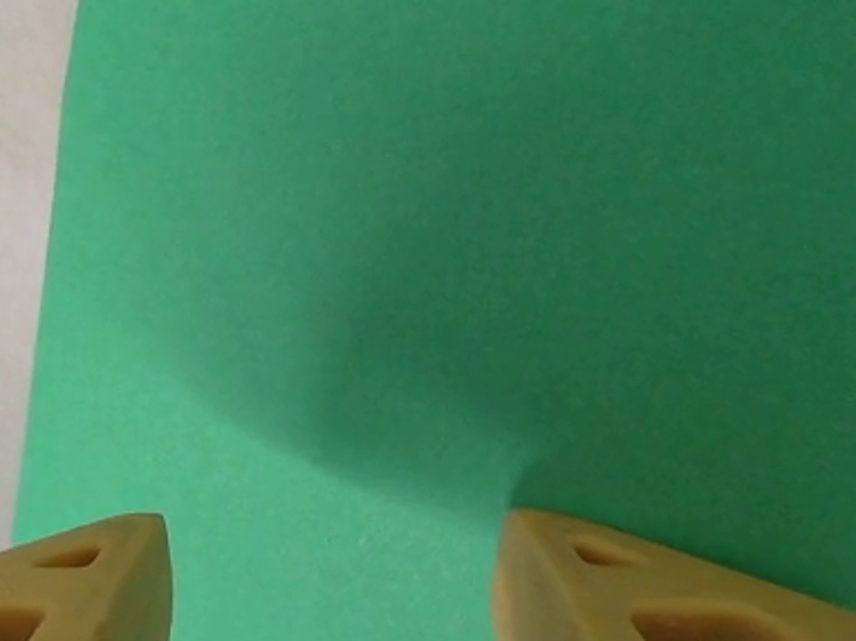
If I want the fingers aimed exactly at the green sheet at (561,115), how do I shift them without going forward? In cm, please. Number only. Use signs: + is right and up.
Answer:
[1.9, 4.7]
